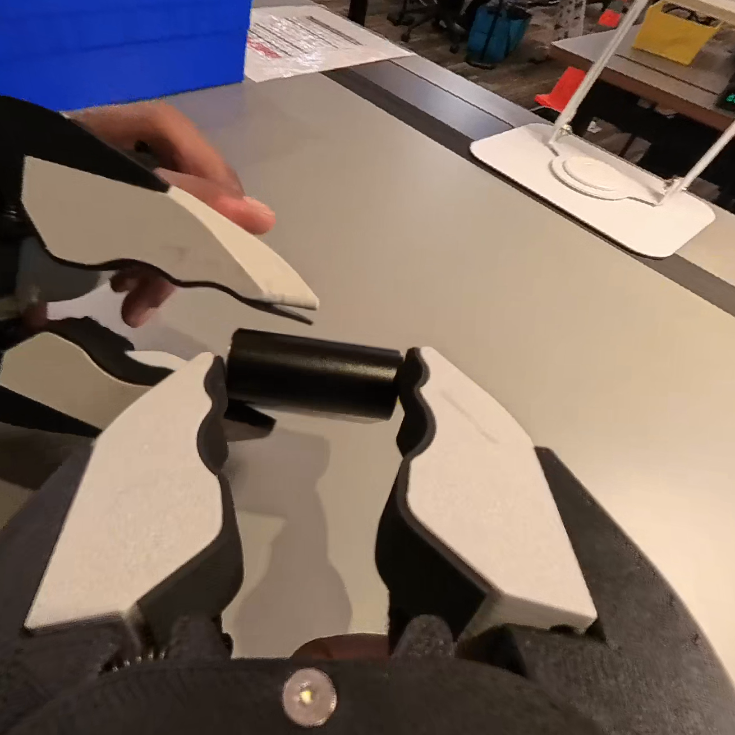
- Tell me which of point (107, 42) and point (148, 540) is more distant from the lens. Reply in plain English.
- Point (107, 42) is more distant.
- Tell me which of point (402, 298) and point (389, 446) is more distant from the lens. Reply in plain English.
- Point (402, 298) is more distant.
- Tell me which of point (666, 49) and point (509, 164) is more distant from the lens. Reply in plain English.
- Point (666, 49) is more distant.
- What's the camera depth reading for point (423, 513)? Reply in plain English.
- Roughly 77 millimetres.
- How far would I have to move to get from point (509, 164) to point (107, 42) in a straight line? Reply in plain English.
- About 403 millimetres, straight-line.
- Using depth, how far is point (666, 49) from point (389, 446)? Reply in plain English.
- About 1995 millimetres.
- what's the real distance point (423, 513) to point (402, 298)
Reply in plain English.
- My estimate is 271 millimetres.
